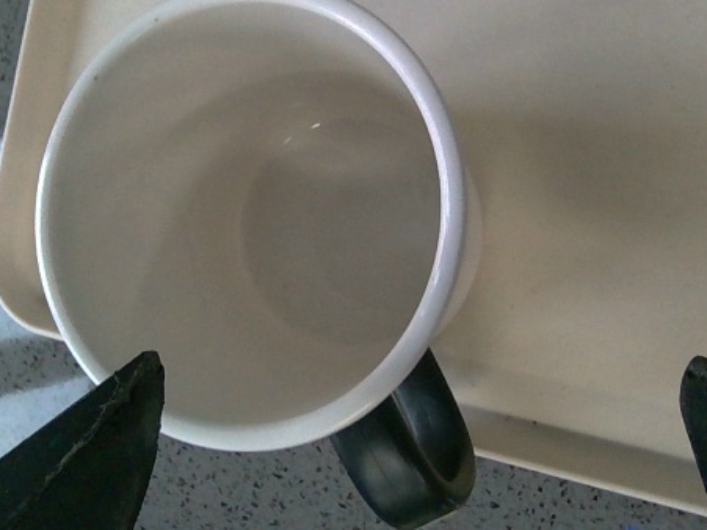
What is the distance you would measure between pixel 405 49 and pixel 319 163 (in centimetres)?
10.2

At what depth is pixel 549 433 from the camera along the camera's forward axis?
7.39 inches

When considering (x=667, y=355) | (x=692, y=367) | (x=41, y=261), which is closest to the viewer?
(x=692, y=367)

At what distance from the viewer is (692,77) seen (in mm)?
181

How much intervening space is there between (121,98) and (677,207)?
0.156m

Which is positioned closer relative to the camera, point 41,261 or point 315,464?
point 41,261

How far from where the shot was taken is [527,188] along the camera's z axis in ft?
0.633

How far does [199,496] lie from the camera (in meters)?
0.222

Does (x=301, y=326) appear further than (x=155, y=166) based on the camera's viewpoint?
Yes

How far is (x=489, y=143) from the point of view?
19.6 centimetres

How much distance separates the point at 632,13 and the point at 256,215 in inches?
5.40

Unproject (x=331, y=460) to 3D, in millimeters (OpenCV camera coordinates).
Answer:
(-7, 64, 209)

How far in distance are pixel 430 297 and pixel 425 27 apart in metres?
0.123

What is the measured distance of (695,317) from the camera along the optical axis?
179 millimetres

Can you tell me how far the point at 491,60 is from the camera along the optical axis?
19.7 cm

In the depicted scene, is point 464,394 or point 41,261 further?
point 464,394

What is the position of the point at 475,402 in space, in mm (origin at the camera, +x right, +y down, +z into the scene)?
(38, 42, 195)

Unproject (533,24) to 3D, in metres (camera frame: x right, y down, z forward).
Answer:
(0.058, -0.077, 0.194)

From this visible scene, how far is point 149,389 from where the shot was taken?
0.095 m

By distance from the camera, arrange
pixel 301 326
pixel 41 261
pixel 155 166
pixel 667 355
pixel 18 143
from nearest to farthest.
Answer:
pixel 41 261 → pixel 155 166 → pixel 667 355 → pixel 301 326 → pixel 18 143

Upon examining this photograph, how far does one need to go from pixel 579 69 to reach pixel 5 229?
0.214 m

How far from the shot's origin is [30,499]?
0.069 metres

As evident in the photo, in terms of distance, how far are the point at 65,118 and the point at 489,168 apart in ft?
0.401
